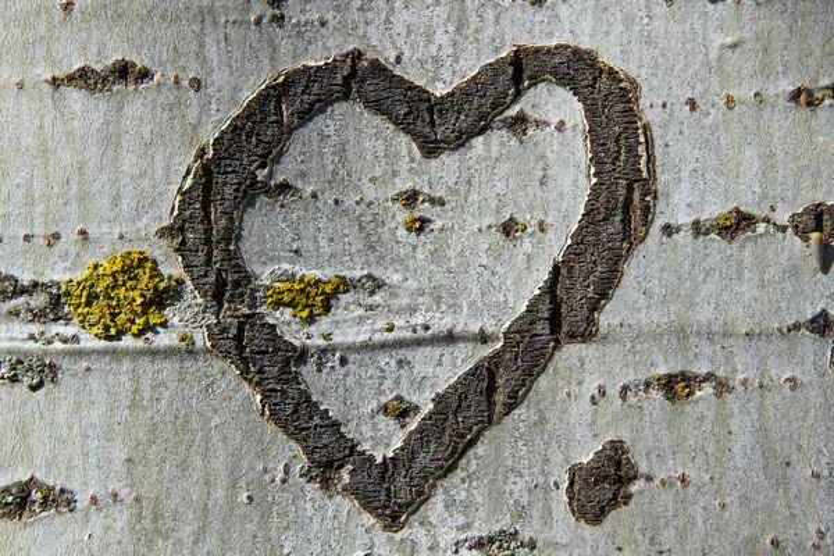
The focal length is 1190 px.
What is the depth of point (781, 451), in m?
0.374
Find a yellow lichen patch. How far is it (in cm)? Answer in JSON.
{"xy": [118, 296], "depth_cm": 37.1}
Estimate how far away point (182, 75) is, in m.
0.373
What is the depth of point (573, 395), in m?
0.375
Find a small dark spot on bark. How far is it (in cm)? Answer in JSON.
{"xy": [104, 77], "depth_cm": 37.2}
